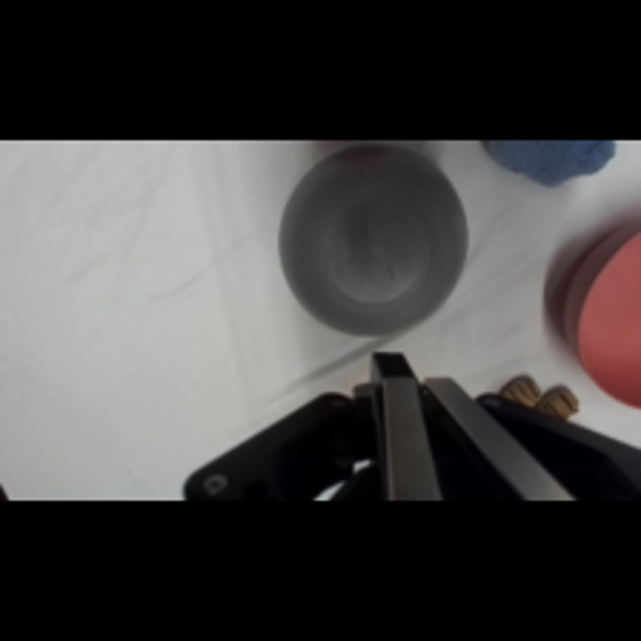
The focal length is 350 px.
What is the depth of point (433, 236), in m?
0.270
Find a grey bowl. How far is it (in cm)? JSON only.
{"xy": [376, 236], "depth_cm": 26.5}
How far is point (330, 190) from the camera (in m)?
0.267
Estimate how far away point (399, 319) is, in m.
0.304
